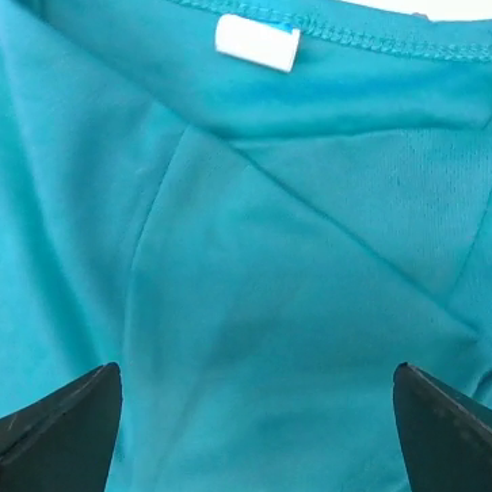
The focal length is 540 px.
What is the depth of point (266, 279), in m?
0.189
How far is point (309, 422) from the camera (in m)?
0.200
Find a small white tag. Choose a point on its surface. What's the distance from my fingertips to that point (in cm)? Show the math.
Where the fingertips would meet: pixel (255, 373), depth ≈ 14.9 cm
Small white tag: pixel (269, 44), depth ≈ 17.6 cm
Ahead = object depth − fingertip depth = 17.6 − 14.9 = 2.7 cm
Right of the fingertips ≈ 0.4 cm
Down from the fingertips ≈ -10.6 cm
Total distance = √(ahead² + right² + down²) = √(2.7² + 0.4² + (-10.6)²) = 10.9 cm
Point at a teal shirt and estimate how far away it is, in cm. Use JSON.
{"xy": [254, 236], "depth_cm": 18.6}
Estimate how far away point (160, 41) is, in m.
0.182
